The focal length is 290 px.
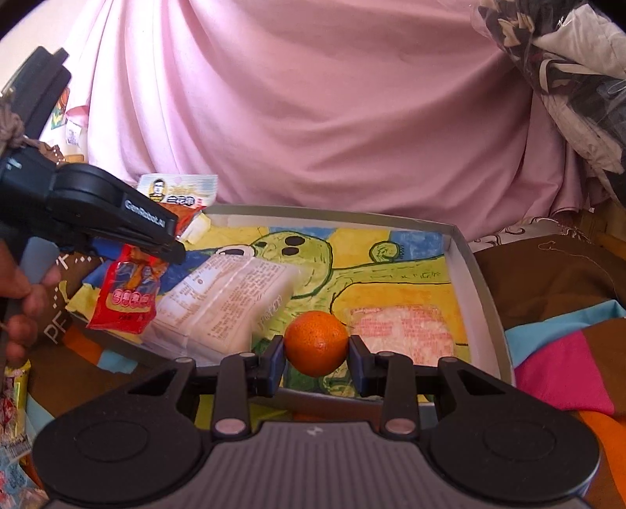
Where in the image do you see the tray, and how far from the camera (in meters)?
[484,298], 0.201 meters

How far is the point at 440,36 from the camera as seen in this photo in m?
0.292

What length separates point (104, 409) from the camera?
51 millimetres

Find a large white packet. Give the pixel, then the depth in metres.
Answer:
[227,298], 0.214 metres

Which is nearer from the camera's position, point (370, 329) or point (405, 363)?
point (405, 363)

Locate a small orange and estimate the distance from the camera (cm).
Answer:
[317, 340], 12.7 cm

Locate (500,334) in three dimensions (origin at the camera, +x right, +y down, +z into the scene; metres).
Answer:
(0.122, 0.041, 0.160)

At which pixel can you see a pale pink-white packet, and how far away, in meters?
(403, 332), 0.186 meters

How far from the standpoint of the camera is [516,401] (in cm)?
5.6

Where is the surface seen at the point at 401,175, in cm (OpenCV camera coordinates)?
(11.0, -12.2, 34.7)

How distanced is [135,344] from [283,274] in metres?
0.134

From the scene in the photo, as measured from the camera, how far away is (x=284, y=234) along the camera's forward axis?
36.0 centimetres

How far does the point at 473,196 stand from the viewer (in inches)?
13.16

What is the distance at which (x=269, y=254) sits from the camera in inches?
12.76

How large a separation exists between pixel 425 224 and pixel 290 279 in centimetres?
18.1

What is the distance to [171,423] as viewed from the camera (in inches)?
2.06

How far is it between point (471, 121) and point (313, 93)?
8.76 inches

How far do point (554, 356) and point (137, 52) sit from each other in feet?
2.230

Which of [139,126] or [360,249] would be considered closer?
[360,249]

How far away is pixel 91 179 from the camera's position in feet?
0.349

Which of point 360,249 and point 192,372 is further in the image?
point 360,249
